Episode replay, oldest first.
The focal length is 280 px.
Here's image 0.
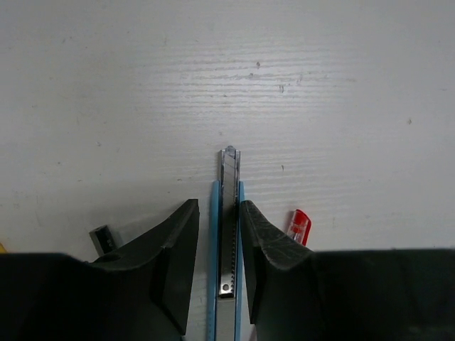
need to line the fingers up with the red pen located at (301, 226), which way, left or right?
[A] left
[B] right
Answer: [B] right
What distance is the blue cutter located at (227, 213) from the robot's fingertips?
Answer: 0.8cm.
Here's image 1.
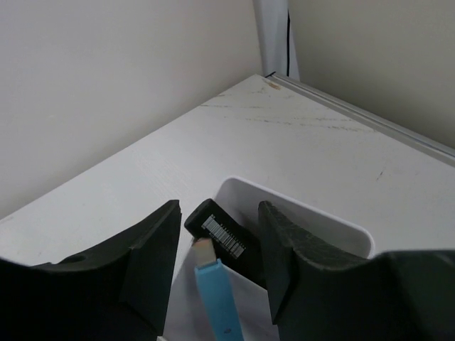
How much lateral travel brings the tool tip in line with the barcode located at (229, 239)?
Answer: 0.6cm right.
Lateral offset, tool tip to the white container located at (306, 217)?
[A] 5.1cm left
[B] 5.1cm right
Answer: [B] 5.1cm right
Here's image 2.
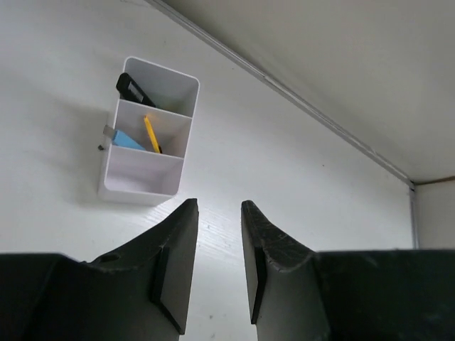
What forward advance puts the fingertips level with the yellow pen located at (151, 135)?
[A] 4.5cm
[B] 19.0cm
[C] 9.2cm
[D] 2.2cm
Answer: [B] 19.0cm
